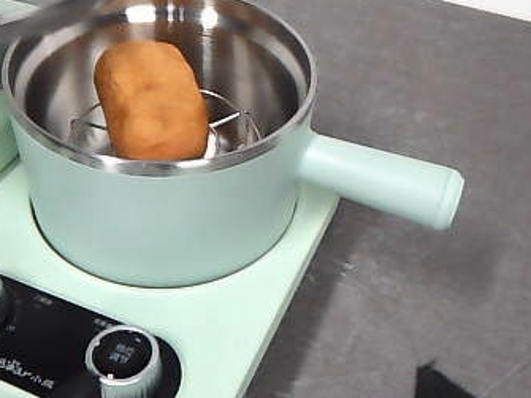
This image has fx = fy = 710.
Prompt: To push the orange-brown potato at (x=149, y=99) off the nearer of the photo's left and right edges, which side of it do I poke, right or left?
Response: right

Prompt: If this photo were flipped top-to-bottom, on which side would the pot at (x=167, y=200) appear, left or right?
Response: left

